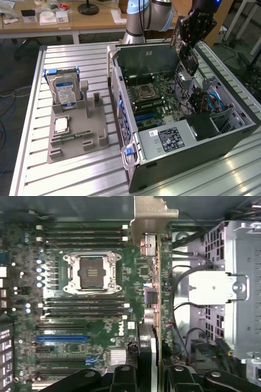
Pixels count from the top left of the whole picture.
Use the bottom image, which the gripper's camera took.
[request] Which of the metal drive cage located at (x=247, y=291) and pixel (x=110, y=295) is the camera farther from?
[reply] Pixel (x=110, y=295)
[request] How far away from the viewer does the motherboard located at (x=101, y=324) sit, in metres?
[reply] 0.382 metres
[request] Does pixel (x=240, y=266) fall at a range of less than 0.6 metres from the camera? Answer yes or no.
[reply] Yes
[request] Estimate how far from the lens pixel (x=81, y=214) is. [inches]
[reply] 13.6 inches
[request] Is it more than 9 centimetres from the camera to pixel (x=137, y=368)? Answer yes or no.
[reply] Yes
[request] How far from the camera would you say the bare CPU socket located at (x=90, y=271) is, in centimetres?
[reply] 37.7 centimetres
